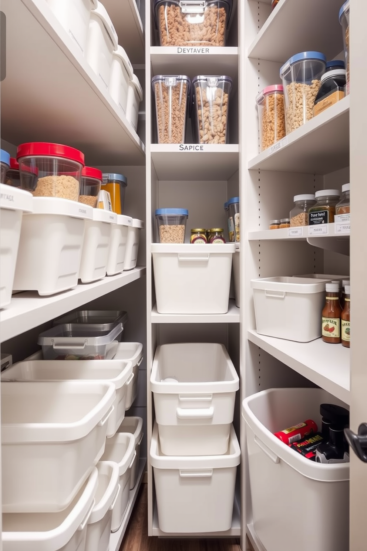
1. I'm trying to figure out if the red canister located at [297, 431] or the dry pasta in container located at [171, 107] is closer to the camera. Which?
the red canister
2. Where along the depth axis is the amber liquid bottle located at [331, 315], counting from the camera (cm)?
roughly 115.8 centimeters
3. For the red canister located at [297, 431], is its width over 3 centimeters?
yes
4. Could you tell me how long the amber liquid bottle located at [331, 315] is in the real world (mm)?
roughly 168 millimeters
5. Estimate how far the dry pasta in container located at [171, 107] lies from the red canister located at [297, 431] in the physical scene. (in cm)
roughly 116.6 centimeters
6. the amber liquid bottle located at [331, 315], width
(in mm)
roughly 52 millimeters
